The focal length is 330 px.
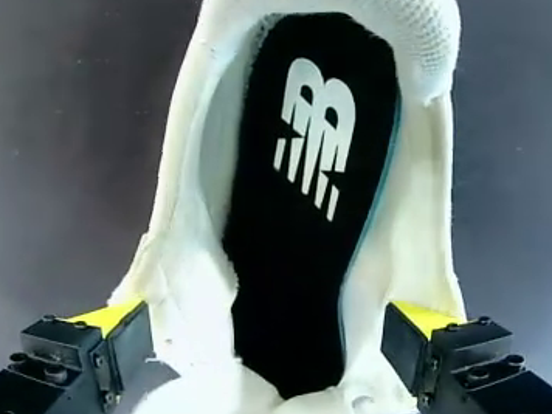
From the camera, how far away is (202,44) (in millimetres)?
83

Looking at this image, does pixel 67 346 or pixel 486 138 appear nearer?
pixel 67 346

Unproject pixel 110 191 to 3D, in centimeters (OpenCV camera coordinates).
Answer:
(-9.8, -0.8, 17.7)

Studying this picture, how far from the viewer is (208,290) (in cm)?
13.1

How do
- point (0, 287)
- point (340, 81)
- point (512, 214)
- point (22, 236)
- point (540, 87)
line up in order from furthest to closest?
point (0, 287) → point (22, 236) → point (512, 214) → point (540, 87) → point (340, 81)

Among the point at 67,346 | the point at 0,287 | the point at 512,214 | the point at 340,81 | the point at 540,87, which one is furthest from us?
the point at 0,287

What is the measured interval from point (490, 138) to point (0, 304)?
1.425 feet

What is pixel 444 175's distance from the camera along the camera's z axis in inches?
3.45

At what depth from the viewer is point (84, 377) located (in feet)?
0.20

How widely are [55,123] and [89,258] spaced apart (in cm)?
9.4

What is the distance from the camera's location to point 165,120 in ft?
0.52

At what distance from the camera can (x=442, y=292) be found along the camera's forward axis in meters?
0.09

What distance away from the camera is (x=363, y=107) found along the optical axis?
0.10m

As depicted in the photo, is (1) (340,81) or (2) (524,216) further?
(2) (524,216)

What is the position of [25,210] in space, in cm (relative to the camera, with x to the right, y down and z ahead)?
(-18.2, 0.6, 18.7)

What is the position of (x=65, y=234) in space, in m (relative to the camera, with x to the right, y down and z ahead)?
(-0.145, 0.022, 0.192)

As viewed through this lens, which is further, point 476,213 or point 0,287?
point 0,287

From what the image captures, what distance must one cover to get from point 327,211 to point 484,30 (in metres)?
0.13

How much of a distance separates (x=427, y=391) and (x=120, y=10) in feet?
0.69

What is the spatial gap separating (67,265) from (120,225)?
68mm

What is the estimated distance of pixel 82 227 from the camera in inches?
7.42

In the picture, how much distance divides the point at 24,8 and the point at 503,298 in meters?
0.39

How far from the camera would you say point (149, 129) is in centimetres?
16.2
